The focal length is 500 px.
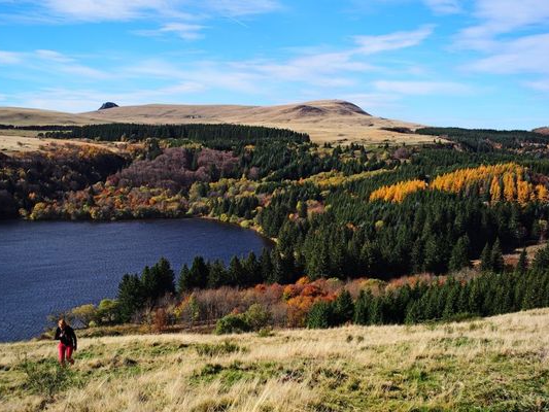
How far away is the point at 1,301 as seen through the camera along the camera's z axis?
7926cm

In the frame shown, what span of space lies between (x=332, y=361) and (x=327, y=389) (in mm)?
3912

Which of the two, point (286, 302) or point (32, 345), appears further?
point (286, 302)

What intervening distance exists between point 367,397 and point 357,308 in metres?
46.3

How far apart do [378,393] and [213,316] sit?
58.9 meters

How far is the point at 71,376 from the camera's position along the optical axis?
57.8ft

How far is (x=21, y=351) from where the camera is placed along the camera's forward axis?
26183mm

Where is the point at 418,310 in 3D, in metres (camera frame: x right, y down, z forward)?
(16.34, 11.87, 56.98)

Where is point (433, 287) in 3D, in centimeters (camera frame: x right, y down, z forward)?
(2013, 1042, 6382)

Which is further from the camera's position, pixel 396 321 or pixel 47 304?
pixel 47 304

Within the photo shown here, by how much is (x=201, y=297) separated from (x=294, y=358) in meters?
56.8

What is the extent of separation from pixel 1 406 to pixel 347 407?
913 centimetres

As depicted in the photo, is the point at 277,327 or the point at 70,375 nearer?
the point at 70,375

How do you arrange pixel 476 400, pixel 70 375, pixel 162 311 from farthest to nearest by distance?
pixel 162 311 > pixel 70 375 > pixel 476 400

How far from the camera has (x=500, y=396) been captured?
12.2 metres

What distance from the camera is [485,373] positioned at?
47.6ft

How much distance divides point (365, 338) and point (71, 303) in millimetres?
65898

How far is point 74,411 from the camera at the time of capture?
38.4 feet

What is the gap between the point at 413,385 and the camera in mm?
13496

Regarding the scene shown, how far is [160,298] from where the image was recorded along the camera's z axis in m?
74.9

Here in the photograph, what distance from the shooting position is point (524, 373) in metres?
14.3

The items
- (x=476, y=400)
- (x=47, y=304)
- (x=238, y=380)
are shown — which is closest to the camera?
(x=476, y=400)

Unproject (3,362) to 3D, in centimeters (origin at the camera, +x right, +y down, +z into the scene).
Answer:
(-1228, 708, 2248)
